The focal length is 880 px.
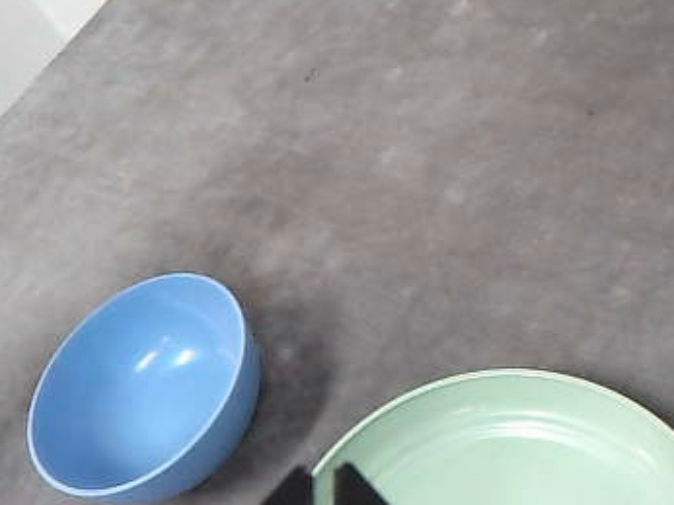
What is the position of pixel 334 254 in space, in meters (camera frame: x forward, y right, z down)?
(0.539, -0.002, 0.001)

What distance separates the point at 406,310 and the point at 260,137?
222 mm

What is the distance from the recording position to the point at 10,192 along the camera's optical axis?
2.475ft

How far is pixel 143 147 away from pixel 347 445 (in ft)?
1.249

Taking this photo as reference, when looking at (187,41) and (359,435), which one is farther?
(187,41)

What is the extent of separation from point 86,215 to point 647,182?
41.8cm

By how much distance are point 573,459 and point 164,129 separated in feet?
1.472

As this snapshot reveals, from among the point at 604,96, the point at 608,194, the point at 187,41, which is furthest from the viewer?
the point at 187,41

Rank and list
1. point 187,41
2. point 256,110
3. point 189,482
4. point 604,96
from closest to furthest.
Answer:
1. point 189,482
2. point 604,96
3. point 256,110
4. point 187,41

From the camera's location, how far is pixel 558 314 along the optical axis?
1.453 feet

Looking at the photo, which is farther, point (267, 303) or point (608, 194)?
point (267, 303)

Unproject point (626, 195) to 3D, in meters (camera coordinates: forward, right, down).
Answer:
(0.470, 0.153, -0.030)

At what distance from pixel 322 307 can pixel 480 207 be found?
10.8 centimetres

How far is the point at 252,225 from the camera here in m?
0.589

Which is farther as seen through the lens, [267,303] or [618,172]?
[267,303]

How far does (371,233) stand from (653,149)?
0.543 ft

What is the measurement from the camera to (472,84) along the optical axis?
581 mm

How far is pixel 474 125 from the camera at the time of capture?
55.6cm

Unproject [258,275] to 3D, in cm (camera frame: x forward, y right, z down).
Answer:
(55.7, -5.0, 1.5)

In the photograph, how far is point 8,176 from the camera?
0.774m

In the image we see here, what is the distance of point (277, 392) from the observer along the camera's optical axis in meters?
0.489

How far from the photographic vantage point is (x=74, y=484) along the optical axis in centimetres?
44.4

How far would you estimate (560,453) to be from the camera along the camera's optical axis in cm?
39.0
